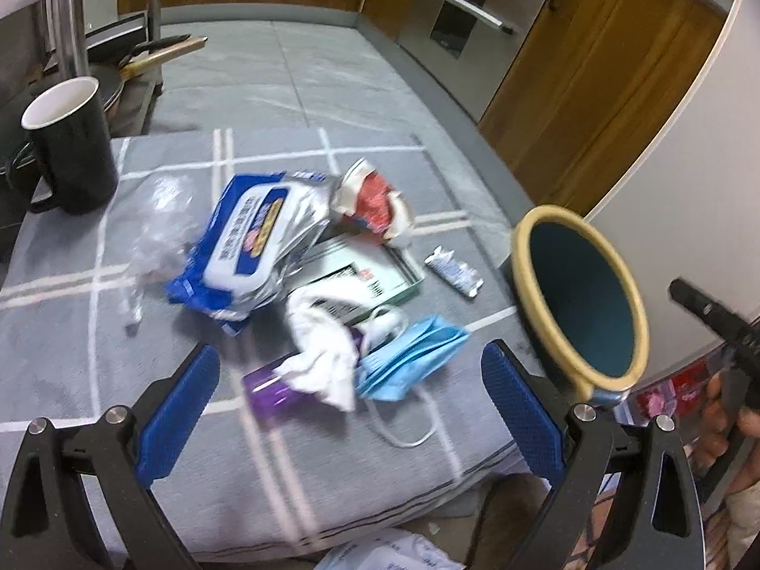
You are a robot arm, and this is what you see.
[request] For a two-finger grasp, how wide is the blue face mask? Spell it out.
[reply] Four centimetres
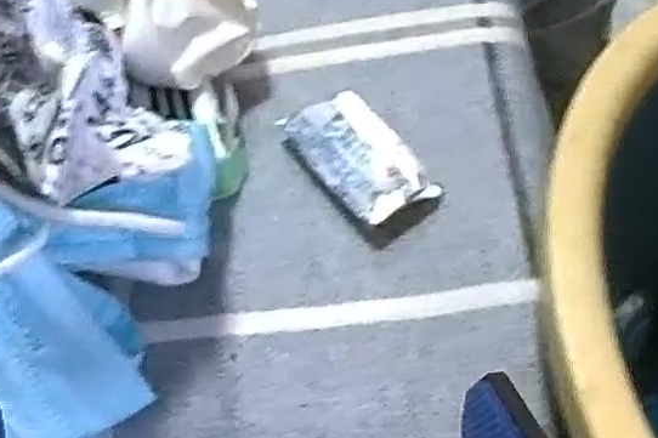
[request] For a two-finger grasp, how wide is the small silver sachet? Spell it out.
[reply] Three centimetres
